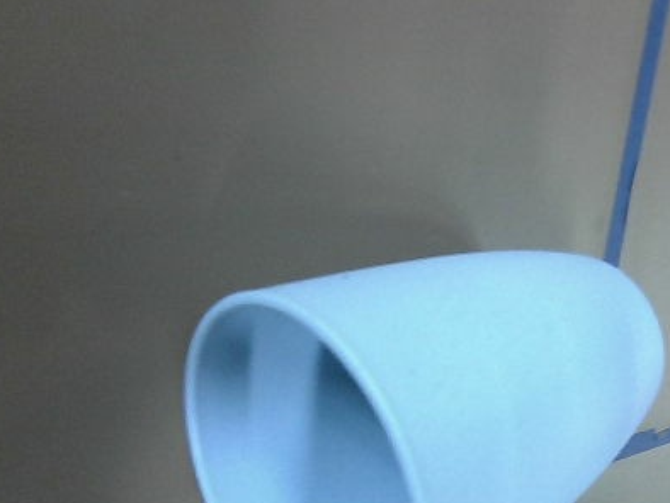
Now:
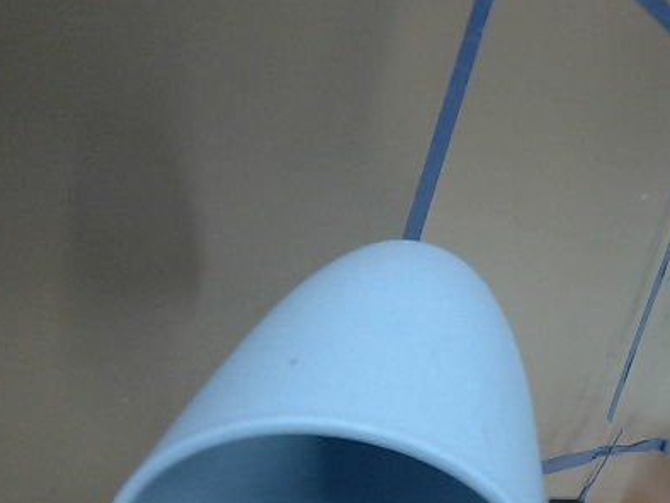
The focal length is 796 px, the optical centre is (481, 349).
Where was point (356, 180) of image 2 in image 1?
[574, 102]
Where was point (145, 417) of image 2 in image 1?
hidden
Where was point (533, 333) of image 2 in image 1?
out of view
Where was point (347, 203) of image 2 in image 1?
[568, 127]
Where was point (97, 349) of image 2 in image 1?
hidden
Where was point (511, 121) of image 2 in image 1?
out of view
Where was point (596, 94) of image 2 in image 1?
out of view
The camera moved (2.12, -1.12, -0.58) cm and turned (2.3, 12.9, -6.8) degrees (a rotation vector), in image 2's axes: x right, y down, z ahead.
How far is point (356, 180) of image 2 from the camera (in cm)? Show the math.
Same point in image 1: (574, 102)
Lens distortion: small
Corrected for the turn = (574, 102) rotated by (-2.3, -12.9, 6.8) degrees = (421, 140)
Parallax in x = 421 - 356 = 65 px
Pixels from centre = 421 - 481 = -60 px
Depth = (focal length * move right - pixels from centre * move ahead) / parallax = (796 * 2.12 - (-60) * (-0.58)) / 65 = (1687.52 - 34.8) / 65 = 1652.72 / 65 = 25.4 cm
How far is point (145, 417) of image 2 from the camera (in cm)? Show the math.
Same point in image 1: hidden, so can't triangulate
Estimated depth: about 22.1 cm
